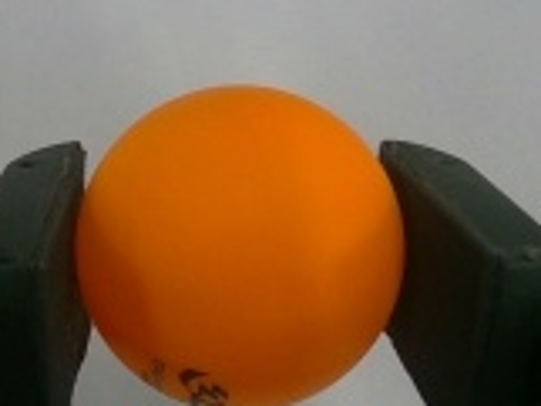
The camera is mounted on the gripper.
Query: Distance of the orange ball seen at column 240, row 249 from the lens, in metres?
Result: 0.09 metres.
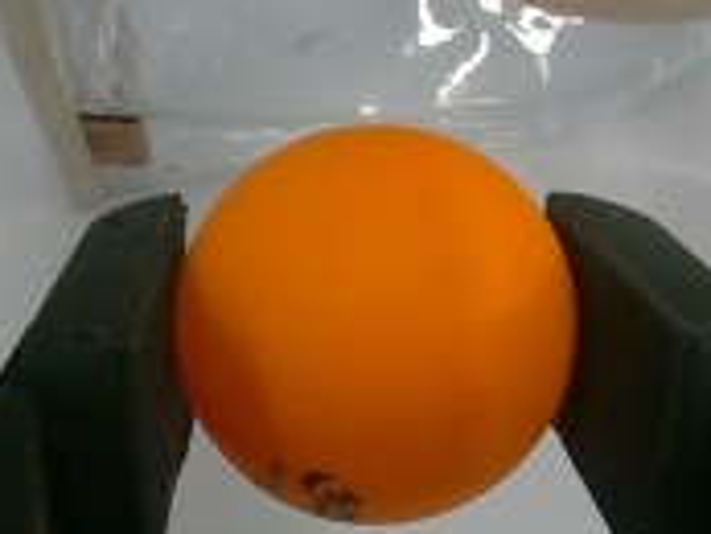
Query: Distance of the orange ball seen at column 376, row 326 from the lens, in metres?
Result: 0.09 metres.
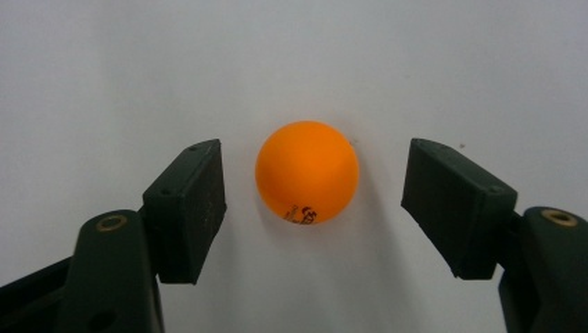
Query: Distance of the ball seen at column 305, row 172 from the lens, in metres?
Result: 0.10 metres.
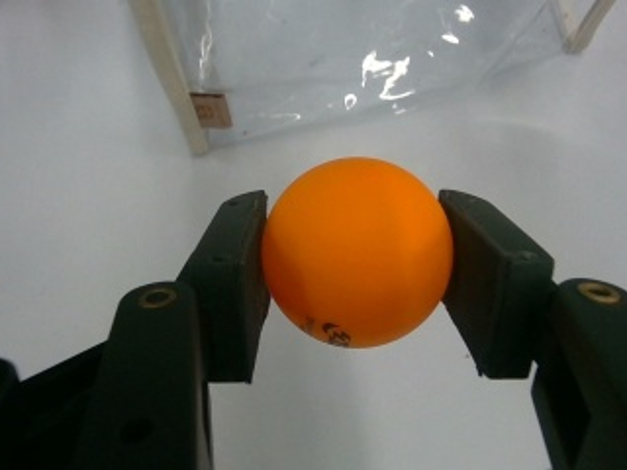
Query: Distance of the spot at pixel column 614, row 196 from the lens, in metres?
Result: 0.24 metres.
